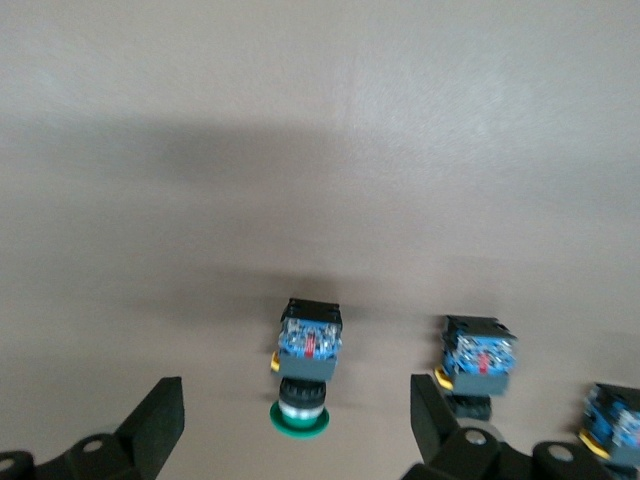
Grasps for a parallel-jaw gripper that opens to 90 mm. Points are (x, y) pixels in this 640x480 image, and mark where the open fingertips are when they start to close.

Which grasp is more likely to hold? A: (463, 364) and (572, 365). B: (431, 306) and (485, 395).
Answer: B

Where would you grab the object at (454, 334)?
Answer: [[424, 345], [515, 350]]

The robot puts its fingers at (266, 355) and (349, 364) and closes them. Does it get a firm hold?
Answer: Yes

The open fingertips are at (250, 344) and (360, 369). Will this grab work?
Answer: Yes

